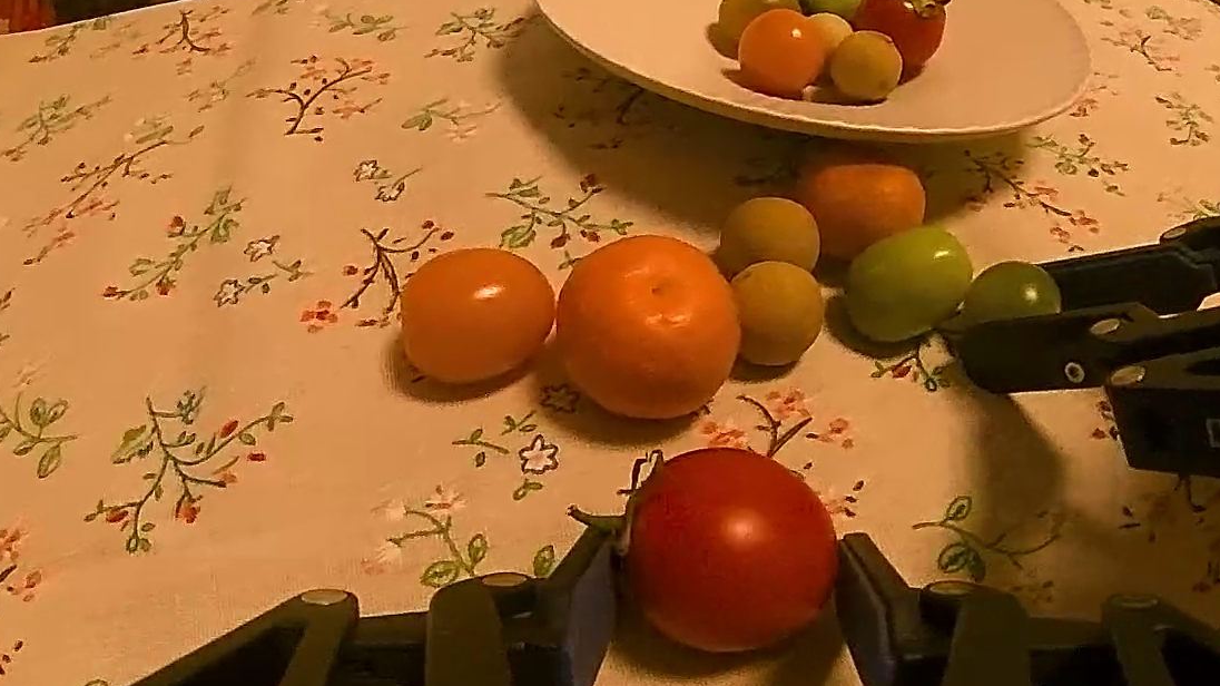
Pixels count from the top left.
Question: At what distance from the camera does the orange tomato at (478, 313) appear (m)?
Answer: 0.157

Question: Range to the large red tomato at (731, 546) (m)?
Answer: 0.116

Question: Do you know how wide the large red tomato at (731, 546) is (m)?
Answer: 0.032

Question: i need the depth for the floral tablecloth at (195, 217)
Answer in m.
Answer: 0.190

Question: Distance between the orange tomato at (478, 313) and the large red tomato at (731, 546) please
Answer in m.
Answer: 0.073

